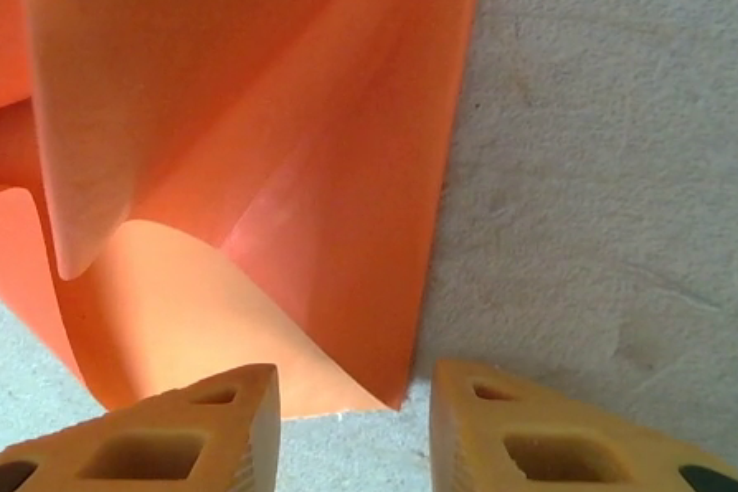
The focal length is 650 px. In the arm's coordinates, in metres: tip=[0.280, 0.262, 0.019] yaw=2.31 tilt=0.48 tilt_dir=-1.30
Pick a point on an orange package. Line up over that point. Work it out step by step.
Orange package: pixel (197, 162)
Going straight down, the gripper lands at: (373, 372)
Offset right in the image ≈ -0.021 m
Offset up in the image ≈ 0.033 m
Image right, in the arm's axes = (cos(yaw), sin(yaw)) = (cos(2.31), sin(2.31)) = (-0.674, 0.739)
Image up, in the arm's axes = (-sin(yaw), cos(yaw)) = (-0.739, -0.674)
Move = offset right · image right + offset up · image up = -0.021 · (-0.674, 0.739) + 0.033 · (-0.739, -0.674) = (-0.010, -0.038) m
Target = tip + move = (0.280, 0.262) + (-0.010, -0.038) = (0.270, 0.224) m
Distance to move = √((-0.010)² + (-0.038)²) = 0.039 m
Lined up before moving (within 0.02 m)? 0.039 ≥ 0.02, so no
